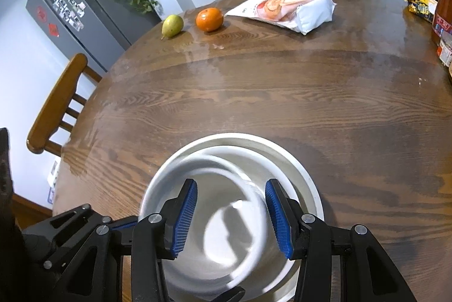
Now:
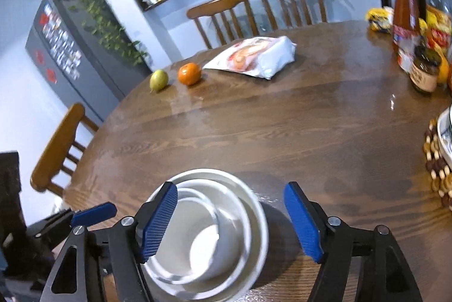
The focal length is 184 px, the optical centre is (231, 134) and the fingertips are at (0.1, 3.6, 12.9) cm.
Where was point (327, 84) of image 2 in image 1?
[368, 52]
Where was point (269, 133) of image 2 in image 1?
[306, 95]
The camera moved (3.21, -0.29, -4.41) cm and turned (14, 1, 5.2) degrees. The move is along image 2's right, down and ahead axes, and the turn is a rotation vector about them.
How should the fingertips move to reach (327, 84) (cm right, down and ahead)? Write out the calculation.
Same point in image 1: (368, 52)
Lens distortion: too large to triangulate
Estimated depth ≈ 28.0 cm
Right of the camera ≈ 16.7 cm
Down from the camera ≈ -8.8 cm
Offset = (right, down, depth) - fingertips = (16.7, -8.8, 28.0) - (0.1, 3.6, 12.9) = (16.6, -12.4, 15.1) cm
If I closed now, would that point be between the fingertips? no
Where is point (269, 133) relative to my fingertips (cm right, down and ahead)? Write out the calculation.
Same point in image 1: (306, 95)
Lens distortion: too large to triangulate
Estimated depth ≈ 26.0 cm
Right of the camera = (x - centre x) · depth / focal length = (269 - 231) · 26.0 / 184 = 5.4 cm
Down from the camera = (y - centre y) · depth / focal length = (133 - 134) · 26.0 / 184 = -0.1 cm
Offset = (right, down, depth) - fingertips = (5.4, -0.1, 26.0) - (0.1, 3.6, 12.9) = (5.3, -3.7, 13.1) cm
If I closed now, would that point be between the fingertips? no
